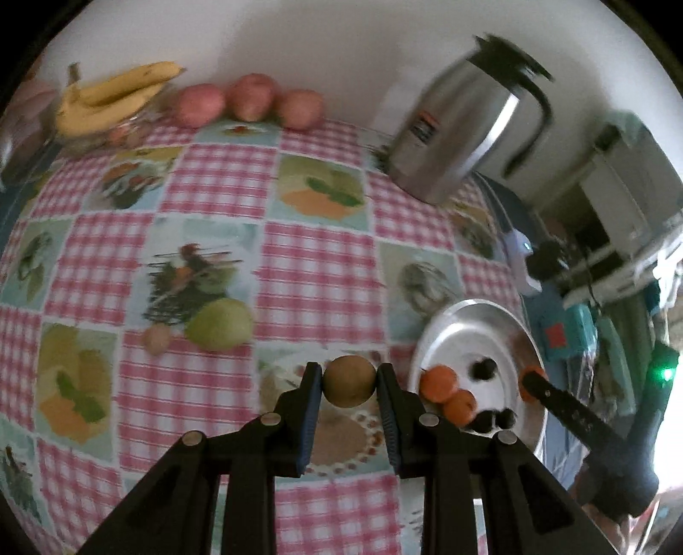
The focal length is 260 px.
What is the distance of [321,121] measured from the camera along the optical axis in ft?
1.049

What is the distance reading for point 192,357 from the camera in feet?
0.588

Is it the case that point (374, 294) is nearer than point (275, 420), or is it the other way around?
point (275, 420)

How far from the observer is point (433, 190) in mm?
329

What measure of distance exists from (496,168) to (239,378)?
606 millimetres

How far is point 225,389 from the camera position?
0.591ft

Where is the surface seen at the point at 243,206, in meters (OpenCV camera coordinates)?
(-0.105, -0.096, 0.242)

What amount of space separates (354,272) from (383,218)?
0.089 metres

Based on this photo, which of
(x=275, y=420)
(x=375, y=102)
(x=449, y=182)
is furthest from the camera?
(x=375, y=102)

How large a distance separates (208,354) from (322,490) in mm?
143

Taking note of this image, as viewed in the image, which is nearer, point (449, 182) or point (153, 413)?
point (153, 413)

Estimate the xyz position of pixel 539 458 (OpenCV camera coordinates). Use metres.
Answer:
(0.281, 0.229, 0.249)

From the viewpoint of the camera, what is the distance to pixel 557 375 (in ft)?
1.081

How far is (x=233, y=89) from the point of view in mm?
253

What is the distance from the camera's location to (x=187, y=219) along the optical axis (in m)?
0.217

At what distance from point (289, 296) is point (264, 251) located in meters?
0.050

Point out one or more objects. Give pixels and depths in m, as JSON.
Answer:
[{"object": "green pear", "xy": [217, 324], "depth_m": 0.167}, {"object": "small brown fruit", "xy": [349, 381], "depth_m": 0.109}]

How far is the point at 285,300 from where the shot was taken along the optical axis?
0.736ft
